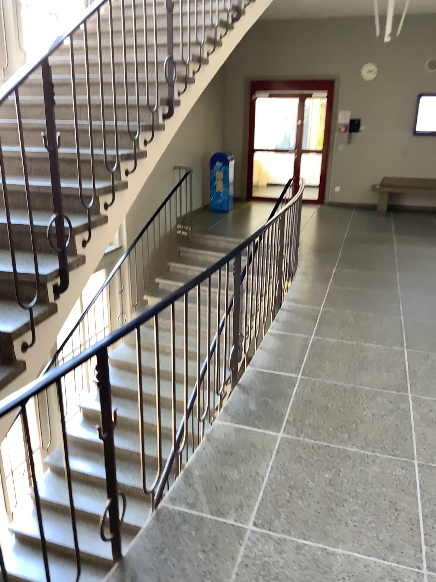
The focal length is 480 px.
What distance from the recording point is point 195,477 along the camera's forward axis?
2.31m

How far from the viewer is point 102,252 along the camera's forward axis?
2760 mm

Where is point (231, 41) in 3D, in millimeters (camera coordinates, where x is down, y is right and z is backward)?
(-2229, 133, -4422)

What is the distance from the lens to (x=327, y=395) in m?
3.02

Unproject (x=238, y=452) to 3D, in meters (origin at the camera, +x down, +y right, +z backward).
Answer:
(0.86, 0.11, -2.49)

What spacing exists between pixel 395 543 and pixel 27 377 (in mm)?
1700

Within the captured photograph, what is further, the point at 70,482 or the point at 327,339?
the point at 327,339

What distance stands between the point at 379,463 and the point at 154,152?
7.65 ft

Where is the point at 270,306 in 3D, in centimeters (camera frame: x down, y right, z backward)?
(17, 41, -375)

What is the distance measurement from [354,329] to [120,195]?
222 centimetres

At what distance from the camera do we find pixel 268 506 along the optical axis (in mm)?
2133

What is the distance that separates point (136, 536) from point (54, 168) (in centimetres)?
157

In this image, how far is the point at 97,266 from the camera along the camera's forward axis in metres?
2.72

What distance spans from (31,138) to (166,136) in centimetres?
90

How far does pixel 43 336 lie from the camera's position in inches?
88.4

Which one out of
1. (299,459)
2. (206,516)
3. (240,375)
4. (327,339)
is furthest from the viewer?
(327,339)

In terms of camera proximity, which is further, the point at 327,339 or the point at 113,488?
the point at 327,339

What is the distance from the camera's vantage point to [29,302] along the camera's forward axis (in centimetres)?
206

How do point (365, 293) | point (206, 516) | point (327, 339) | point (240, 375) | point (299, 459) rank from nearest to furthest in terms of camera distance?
point (206, 516) → point (299, 459) → point (240, 375) → point (327, 339) → point (365, 293)

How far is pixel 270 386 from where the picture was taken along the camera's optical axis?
3121mm

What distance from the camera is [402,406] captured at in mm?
2887

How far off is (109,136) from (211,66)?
1.50m
